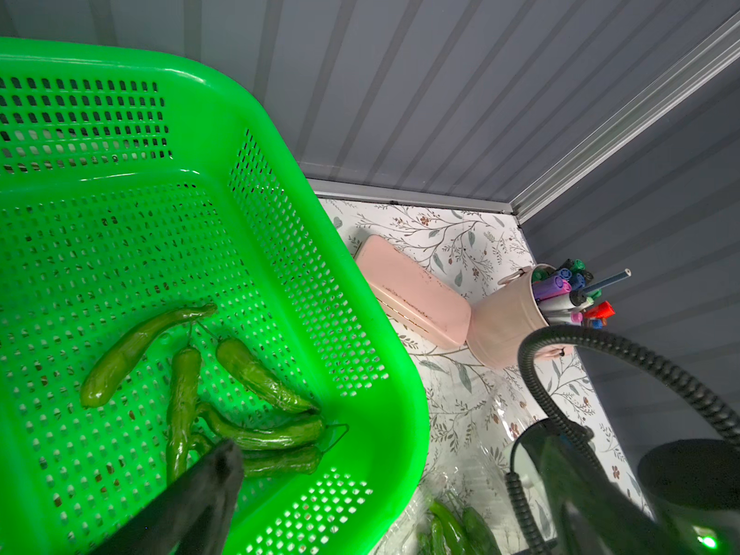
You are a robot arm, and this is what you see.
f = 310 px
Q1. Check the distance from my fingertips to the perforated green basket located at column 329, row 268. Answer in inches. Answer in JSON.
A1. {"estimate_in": 7.2}

